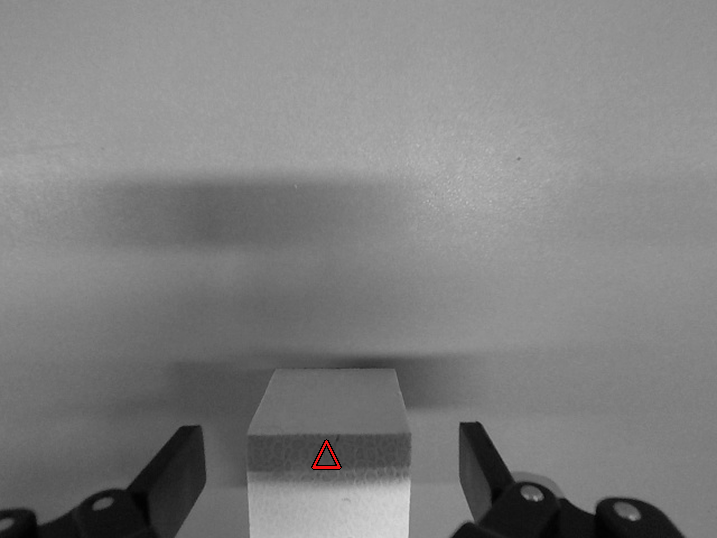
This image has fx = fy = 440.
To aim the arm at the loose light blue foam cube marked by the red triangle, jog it 0.2cm to the left and 0.5cm down.
